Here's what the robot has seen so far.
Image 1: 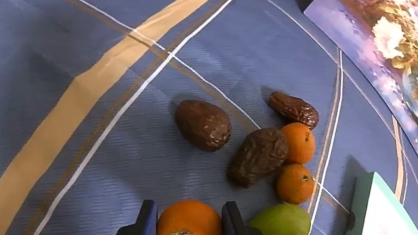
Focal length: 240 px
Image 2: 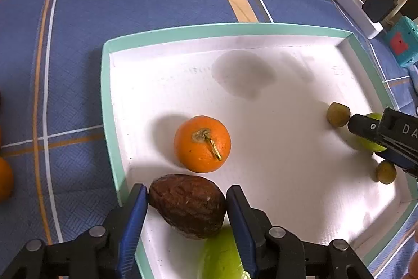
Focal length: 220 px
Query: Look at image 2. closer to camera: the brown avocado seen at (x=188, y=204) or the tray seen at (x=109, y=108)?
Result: brown avocado
